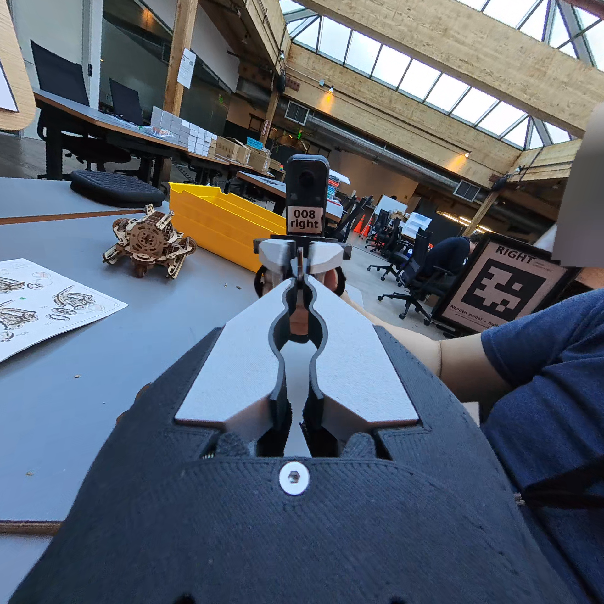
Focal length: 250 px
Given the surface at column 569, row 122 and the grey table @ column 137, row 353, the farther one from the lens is the surface at column 569, row 122.
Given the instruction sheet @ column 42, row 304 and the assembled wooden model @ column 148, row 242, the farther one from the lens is the assembled wooden model.
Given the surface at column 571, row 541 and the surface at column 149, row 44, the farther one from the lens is the surface at column 149, row 44.
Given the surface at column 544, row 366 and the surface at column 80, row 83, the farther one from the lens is the surface at column 80, row 83.
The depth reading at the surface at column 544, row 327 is 12.8 in.
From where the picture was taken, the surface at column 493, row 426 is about 11.6 in away.
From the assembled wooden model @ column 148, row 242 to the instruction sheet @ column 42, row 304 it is 5.7 in.
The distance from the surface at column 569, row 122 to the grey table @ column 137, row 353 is 207.8 in.
